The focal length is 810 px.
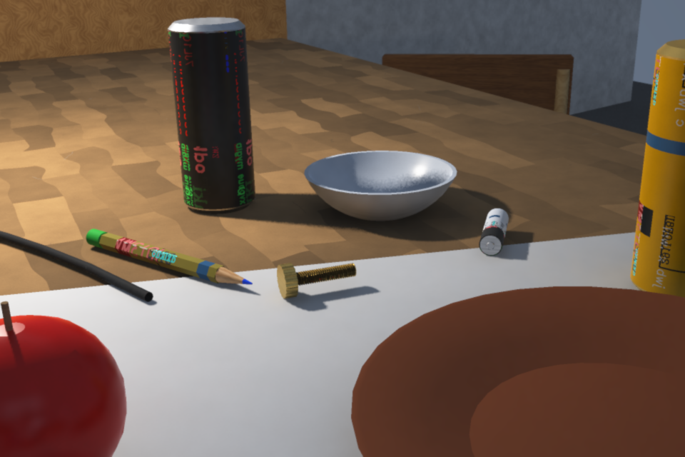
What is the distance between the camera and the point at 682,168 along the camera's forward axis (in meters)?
0.403

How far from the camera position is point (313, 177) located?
23.10 inches

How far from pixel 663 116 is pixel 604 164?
28.5 centimetres

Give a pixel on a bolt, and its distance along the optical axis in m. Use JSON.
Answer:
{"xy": [294, 278], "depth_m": 0.439}

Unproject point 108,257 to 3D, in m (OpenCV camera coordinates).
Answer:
(-0.149, 0.018, 0.512)

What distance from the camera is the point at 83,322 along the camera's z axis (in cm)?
42.6

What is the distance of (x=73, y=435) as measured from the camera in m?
0.266

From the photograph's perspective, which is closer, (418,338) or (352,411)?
(352,411)

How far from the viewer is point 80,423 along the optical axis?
10.53 inches

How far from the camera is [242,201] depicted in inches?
23.07

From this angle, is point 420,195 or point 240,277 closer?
point 240,277

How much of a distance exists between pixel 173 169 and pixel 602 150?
15.05 inches

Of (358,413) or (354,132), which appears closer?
(358,413)

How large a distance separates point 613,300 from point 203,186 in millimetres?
300

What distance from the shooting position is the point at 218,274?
1.517 ft

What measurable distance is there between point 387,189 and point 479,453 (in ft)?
1.079

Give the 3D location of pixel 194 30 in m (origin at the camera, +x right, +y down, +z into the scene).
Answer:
(-0.099, -0.132, 0.537)

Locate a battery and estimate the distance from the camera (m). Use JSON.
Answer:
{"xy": [494, 232], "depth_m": 0.498}

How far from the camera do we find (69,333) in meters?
0.284
